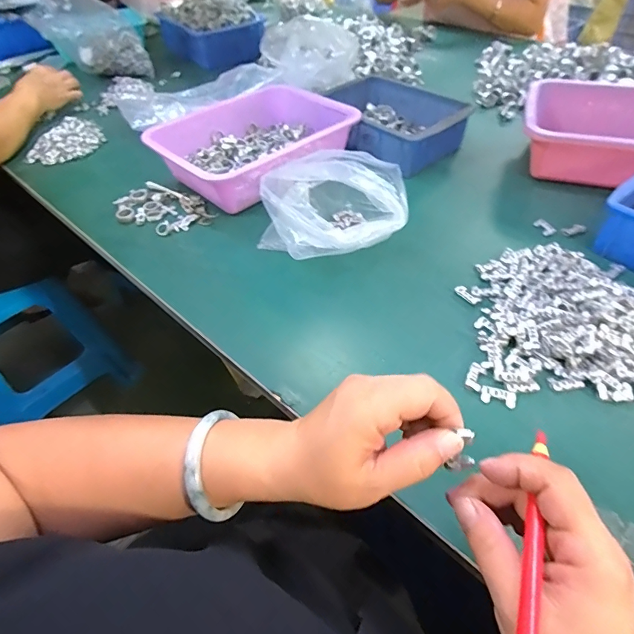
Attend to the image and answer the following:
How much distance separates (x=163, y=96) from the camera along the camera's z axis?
34.13 inches

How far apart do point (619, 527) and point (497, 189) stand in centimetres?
49.5

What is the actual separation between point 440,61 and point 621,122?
1.654ft

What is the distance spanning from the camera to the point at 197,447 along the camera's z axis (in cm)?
25.6

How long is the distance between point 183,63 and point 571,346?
1218 millimetres

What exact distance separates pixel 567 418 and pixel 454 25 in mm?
1215

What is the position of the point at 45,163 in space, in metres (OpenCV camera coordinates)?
(-0.492, -0.278, 0.746)

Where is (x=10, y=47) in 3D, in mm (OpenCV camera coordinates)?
(-860, -757, 1155)

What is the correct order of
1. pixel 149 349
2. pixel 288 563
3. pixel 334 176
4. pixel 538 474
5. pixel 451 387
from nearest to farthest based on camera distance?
pixel 538 474, pixel 288 563, pixel 451 387, pixel 334 176, pixel 149 349

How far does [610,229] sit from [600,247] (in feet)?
0.083

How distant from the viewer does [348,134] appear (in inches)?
27.72

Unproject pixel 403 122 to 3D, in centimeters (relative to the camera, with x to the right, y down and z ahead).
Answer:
(16.2, -36.5, 77.3)

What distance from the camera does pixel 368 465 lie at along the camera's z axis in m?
0.223

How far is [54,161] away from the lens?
0.753 meters

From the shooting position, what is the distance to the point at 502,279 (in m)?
0.492

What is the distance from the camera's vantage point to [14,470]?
9.84 inches

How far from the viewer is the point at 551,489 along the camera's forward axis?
0.661 ft

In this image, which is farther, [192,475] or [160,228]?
[160,228]

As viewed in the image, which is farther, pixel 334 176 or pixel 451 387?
pixel 334 176

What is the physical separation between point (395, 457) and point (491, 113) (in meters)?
0.817

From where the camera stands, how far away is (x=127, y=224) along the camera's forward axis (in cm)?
61.2

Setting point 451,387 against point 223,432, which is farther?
point 451,387

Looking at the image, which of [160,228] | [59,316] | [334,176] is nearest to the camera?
[334,176]
